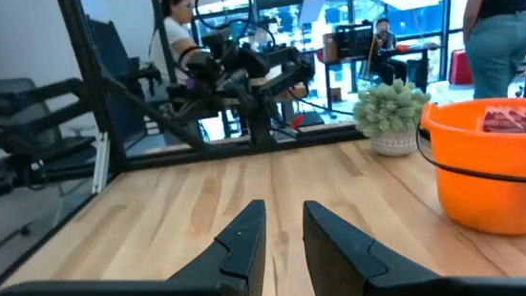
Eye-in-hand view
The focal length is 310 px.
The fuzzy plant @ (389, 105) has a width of 8.6 centimeters.
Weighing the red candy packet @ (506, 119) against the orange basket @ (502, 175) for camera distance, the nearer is the orange basket.
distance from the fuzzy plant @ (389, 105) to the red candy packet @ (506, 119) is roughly 19.4 centimeters
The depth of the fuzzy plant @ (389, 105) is 57.1 centimeters.
